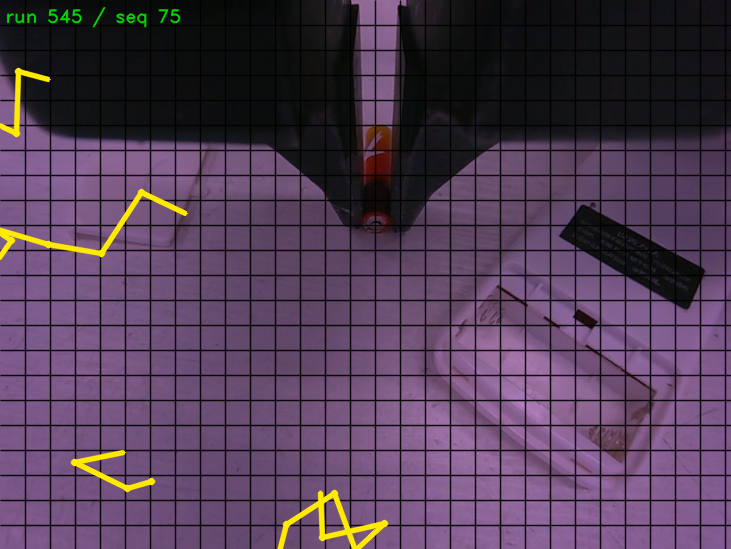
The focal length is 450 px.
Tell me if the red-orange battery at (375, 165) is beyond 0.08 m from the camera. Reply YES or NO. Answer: YES
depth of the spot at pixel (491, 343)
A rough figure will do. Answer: 0.13 m.
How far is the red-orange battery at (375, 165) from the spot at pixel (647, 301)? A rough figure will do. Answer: Just about 0.09 m.
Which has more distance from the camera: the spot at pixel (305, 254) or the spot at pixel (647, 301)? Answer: I'd go with the spot at pixel (305, 254).
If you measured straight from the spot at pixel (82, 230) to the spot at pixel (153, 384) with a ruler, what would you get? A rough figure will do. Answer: Roughly 0.06 m.
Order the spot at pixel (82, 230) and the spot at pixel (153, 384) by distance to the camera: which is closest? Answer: the spot at pixel (153, 384)
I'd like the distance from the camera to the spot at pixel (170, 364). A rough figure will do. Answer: About 0.12 m from the camera.
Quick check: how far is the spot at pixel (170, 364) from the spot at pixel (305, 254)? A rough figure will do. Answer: They're about 0.05 m apart.
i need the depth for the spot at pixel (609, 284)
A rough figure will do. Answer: The depth is 0.12 m.
